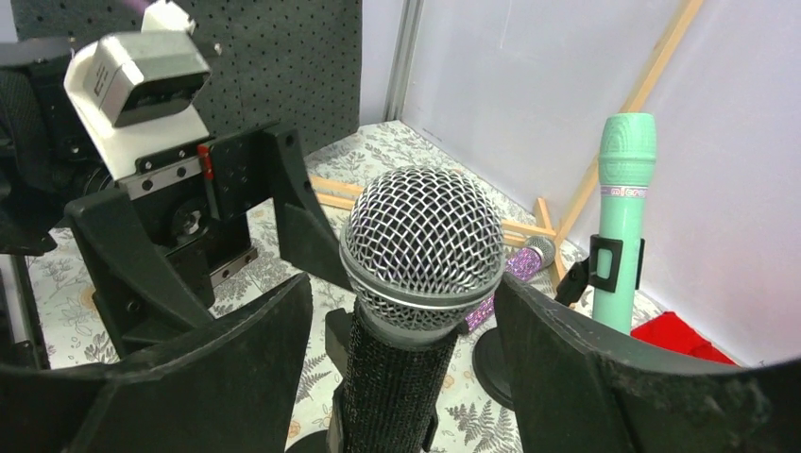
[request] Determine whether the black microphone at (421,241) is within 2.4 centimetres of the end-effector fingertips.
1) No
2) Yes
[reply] 1) No
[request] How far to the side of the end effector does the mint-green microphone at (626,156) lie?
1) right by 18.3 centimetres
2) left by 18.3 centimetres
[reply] 1) right by 18.3 centimetres
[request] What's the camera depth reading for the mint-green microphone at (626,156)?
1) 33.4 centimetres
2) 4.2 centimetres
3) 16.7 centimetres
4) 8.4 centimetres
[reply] 1) 33.4 centimetres
